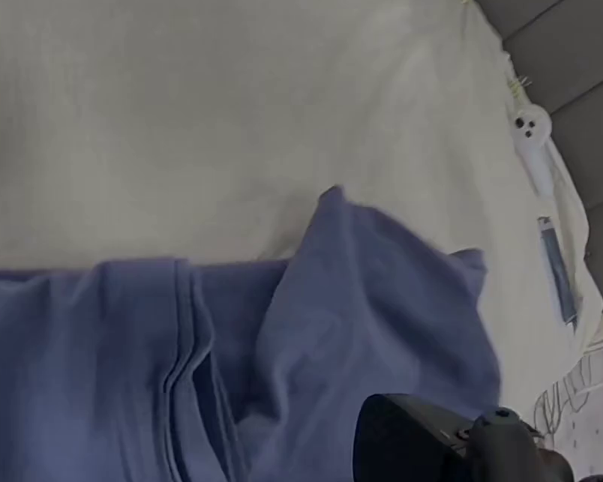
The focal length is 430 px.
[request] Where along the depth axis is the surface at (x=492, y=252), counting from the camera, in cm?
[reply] 42.7 centimeters
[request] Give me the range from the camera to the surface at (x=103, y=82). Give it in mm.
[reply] 189 millimeters
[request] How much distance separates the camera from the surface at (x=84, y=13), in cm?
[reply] 19.1 centimeters
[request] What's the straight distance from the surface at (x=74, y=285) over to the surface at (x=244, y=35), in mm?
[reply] 210 millimeters
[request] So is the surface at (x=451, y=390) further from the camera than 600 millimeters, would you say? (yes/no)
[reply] no
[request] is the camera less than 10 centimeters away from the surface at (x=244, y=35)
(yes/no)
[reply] no
